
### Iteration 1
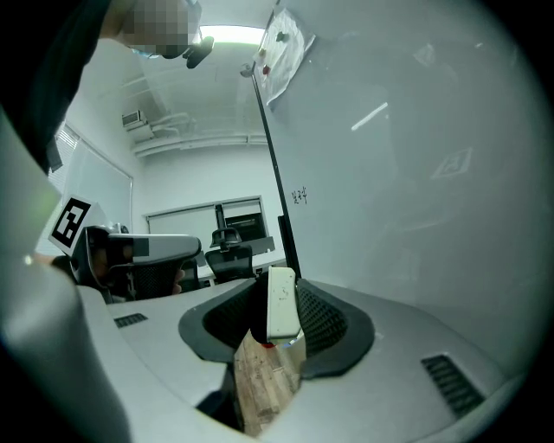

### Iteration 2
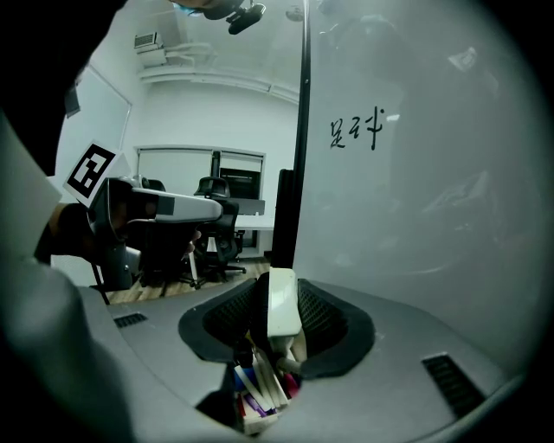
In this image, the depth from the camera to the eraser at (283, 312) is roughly 8.3 cm.
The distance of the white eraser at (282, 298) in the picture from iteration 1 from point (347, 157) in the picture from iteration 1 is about 15.5 cm.
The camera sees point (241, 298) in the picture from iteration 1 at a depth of 7.8 cm.
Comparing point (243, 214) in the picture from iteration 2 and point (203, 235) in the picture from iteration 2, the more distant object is point (243, 214) in the picture from iteration 2.
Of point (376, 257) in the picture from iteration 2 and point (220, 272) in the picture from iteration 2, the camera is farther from point (220, 272) in the picture from iteration 2.
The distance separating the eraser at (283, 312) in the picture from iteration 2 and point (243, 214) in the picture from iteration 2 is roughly 196.3 cm.
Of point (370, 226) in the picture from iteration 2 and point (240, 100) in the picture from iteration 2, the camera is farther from point (240, 100) in the picture from iteration 2.
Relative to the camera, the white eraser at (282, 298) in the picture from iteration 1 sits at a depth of 9.3 cm.
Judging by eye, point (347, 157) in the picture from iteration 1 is 13.0 cm from the camera.
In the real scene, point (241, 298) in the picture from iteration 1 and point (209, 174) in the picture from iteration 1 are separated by 255.8 cm, point to point.
